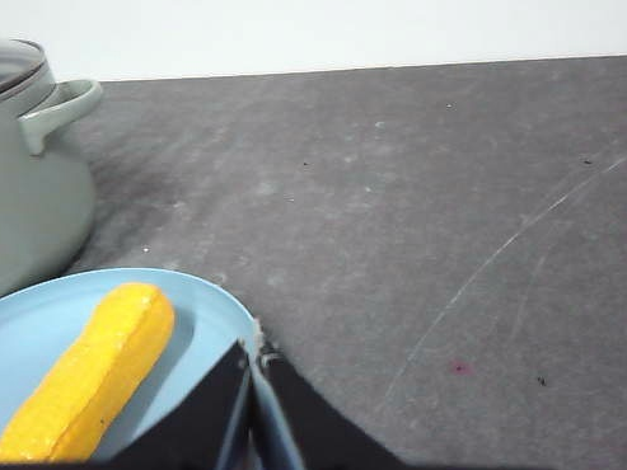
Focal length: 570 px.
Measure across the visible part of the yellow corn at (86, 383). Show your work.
Physical size ≈ 3.8 cm
Opposite edges: (58, 361), (120, 409)
Size in pixels = √((120 − 58)² + (409 − 361)²) = 78 px
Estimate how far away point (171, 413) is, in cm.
9.3
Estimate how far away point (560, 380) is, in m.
0.275
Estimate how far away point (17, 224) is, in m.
0.348
